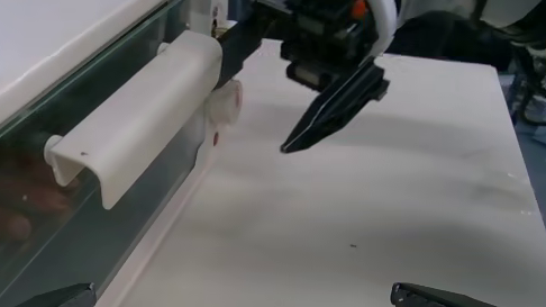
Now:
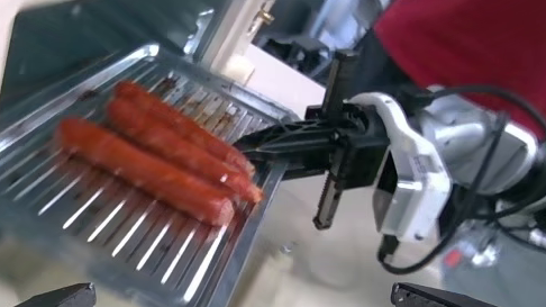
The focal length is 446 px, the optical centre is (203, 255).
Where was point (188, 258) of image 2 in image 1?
moved
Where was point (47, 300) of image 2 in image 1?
on the gripper
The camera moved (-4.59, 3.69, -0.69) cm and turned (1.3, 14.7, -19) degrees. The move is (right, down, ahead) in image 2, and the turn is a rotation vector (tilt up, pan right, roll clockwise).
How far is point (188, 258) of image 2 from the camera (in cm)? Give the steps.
Match in image 1: it moved, so can't triangulate
Depth by eye ≈ 22.7 cm
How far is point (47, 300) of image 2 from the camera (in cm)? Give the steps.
Match in image 1: it moves with the camera, so can't triangulate
Depth by eye ≈ 8.7 cm
